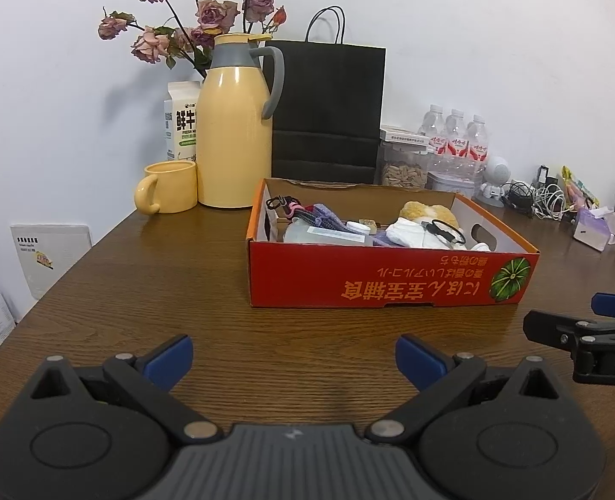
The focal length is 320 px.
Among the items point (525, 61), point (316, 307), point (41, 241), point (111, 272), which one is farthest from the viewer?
point (41, 241)

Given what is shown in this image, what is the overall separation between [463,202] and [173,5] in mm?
798

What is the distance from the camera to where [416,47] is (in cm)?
63.7

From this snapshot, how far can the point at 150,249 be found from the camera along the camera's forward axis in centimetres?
39.4

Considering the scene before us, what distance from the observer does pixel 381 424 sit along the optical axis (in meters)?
0.060

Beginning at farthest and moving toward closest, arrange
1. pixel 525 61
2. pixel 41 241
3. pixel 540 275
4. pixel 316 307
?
1. pixel 41 241
2. pixel 525 61
3. pixel 540 275
4. pixel 316 307

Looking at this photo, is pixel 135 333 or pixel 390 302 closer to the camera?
pixel 135 333

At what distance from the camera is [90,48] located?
592 millimetres

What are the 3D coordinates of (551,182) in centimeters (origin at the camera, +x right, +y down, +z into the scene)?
(72.2, -20.3, 72.5)

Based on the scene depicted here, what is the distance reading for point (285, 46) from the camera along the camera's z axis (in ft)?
1.849

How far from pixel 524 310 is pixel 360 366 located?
23.9 centimetres

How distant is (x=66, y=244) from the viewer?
0.837 m

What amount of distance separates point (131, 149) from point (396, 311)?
77.9 cm

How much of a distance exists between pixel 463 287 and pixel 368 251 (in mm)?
122

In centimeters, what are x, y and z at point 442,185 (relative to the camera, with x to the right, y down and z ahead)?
(30.2, -14.5, 66.1)

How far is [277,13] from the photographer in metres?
0.433

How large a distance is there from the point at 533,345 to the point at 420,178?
0.472 m

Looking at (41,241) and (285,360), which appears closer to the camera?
(285,360)

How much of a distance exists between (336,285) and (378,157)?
0.467m

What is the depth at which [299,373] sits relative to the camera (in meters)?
0.232

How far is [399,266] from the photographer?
0.287 meters

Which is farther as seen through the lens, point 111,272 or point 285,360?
point 111,272

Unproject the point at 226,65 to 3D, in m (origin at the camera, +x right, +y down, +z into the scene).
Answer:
(-0.131, -0.309, 0.458)
